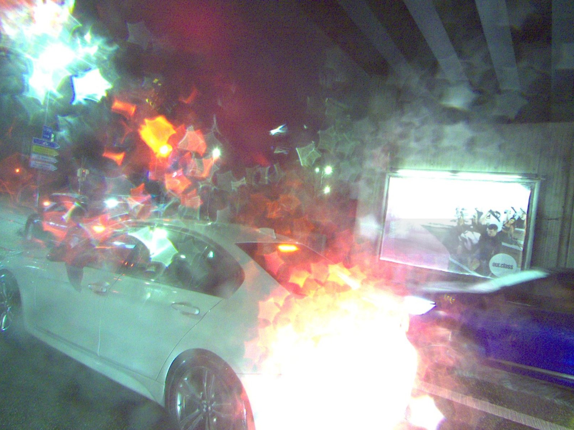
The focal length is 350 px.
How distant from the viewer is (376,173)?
11227 millimetres

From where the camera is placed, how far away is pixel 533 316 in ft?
13.3

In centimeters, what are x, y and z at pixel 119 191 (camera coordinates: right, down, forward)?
(-2356, -311, 4940)

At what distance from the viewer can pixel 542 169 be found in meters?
9.21

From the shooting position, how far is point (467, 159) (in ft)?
33.0

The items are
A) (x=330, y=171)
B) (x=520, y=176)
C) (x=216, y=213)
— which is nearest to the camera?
(x=520, y=176)

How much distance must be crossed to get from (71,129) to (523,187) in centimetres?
2734

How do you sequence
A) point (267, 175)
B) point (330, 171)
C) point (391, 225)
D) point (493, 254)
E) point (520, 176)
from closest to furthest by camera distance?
point (520, 176) < point (493, 254) < point (391, 225) < point (267, 175) < point (330, 171)

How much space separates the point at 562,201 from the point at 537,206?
0.57m

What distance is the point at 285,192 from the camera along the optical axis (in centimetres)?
6790

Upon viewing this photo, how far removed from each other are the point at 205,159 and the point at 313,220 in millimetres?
61390

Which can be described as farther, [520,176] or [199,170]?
[199,170]

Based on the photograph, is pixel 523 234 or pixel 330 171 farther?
pixel 330 171

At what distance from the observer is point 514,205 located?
9.36 metres

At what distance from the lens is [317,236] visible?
12102 mm

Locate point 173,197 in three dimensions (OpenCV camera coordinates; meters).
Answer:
(-4.04, -0.58, 12.53)

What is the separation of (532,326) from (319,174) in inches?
1347

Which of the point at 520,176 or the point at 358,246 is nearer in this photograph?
the point at 520,176

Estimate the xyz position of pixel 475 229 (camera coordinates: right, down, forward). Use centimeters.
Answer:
(512, 38, 972)

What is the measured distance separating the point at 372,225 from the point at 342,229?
3389 millimetres

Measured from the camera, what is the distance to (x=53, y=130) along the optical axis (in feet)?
80.8

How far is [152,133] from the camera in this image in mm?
63091

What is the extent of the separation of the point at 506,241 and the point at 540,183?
63.1 inches
